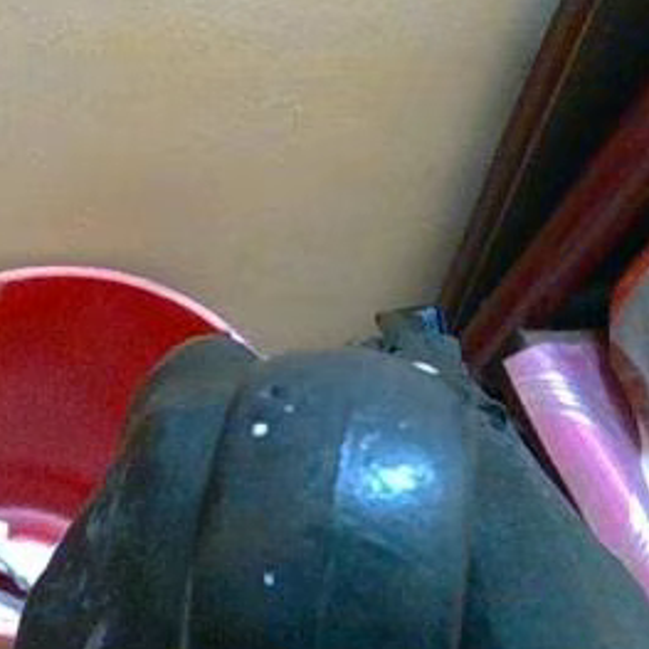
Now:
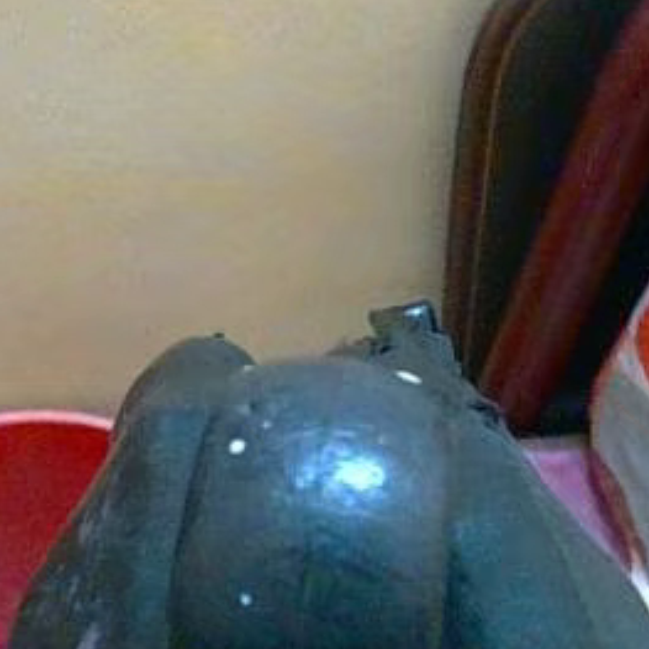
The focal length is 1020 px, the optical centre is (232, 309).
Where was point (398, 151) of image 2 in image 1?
[472, 48]
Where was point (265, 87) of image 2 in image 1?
out of view
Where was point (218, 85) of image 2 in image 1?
out of view
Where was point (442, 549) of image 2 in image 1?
on the gripper
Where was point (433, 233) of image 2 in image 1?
[476, 130]
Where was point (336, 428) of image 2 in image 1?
moved
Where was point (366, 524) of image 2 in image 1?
moved
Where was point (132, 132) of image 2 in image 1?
out of view
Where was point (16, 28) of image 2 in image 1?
out of view
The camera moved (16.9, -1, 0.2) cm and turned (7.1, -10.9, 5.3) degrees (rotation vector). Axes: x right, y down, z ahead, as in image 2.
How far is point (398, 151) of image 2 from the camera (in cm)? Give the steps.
Same point in image 1: (472, 48)
Lens distortion: small
Corrected for the turn = (472, 48) rotated by (-7.1, 10.9, -5.3) degrees = (659, 136)
Parallax in x = 659 − 398 = 261 px
Pixels from centre = 659 − 232 = 427 px
Depth = (focal length × move right − pixels from centre × move ahead) / parallax = (1020 × 16.9 − 427 × 0.2) / 261 = (17238 − 85.4) / 261 = 17152.6 / 261 = 65.7 cm
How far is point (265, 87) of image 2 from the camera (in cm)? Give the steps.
Same point in image 1: out of view, so can't triangulate
Estimated depth ≈ 61.0 cm
